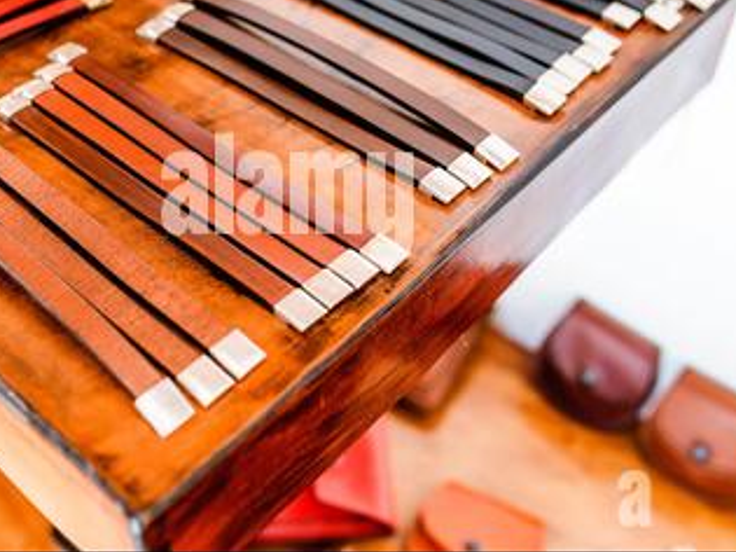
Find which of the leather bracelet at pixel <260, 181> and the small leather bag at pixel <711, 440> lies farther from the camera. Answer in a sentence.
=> The small leather bag is deeper.
